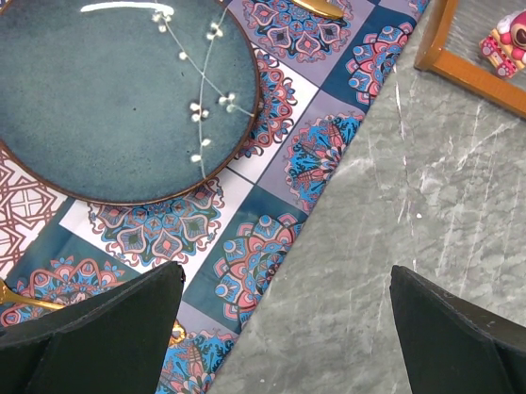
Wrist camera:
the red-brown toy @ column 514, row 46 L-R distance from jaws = right 20.7 cm
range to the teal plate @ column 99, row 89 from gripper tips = 26.5 cm
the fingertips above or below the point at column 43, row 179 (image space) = below
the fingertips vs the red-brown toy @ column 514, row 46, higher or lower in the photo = lower
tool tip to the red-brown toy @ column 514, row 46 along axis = 27.9 cm
